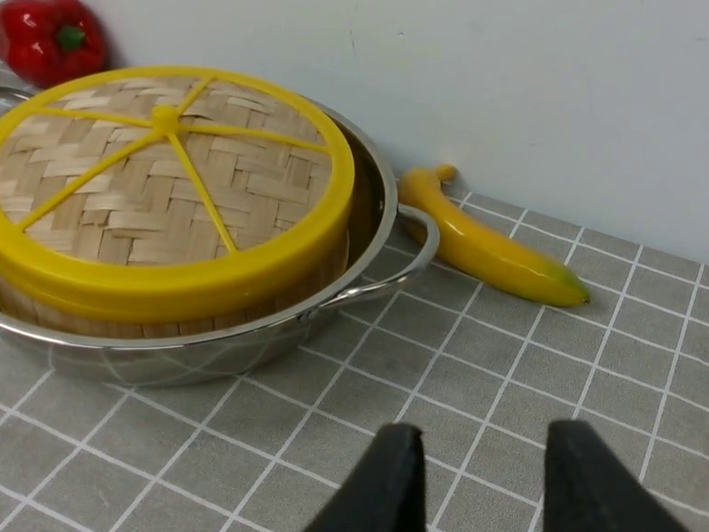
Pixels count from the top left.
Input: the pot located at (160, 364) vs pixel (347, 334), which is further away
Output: Pixel (347, 334)
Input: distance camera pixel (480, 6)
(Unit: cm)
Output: ~49.7 cm
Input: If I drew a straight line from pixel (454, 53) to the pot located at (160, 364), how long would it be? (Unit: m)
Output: ~0.273 m
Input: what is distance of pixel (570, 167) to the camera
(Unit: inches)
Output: ~21.3 in
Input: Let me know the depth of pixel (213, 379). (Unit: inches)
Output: ~17.4 in
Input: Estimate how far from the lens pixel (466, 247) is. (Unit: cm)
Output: ~49.2 cm
